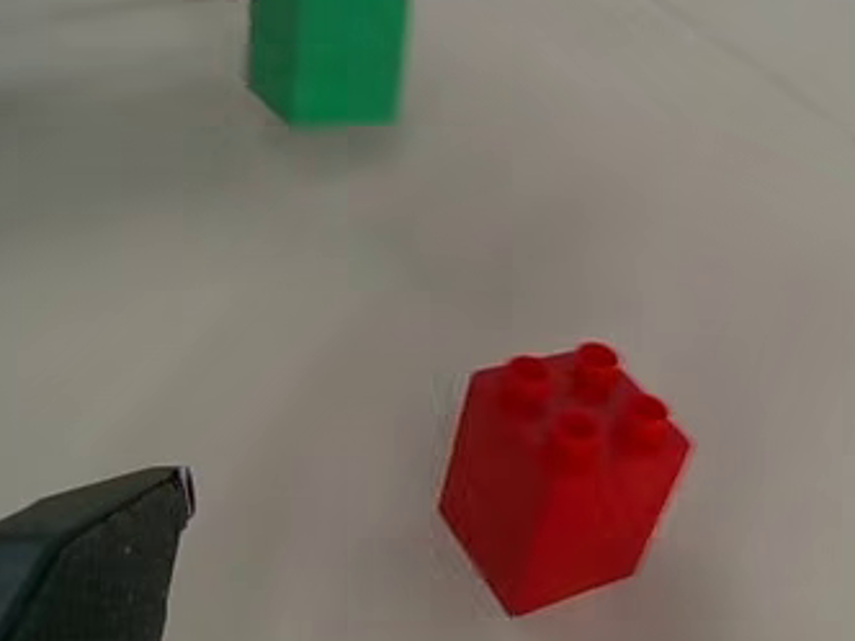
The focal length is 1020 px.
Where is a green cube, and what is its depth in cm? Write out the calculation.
Position in the image: (325, 9)
Edge pixels: (251, 32), (405, 32)
Size in the image = 405 − 251 = 154 px
True size ≈ 4.8 cm
Depth = focal length × true size / size in the image = 1020 × 4.8 / 154 = 31.8 cm
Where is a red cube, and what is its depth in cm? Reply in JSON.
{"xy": [567, 459], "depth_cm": 17.4}
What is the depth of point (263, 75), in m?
0.320
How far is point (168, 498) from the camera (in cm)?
9.5
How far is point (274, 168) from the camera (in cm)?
29.9
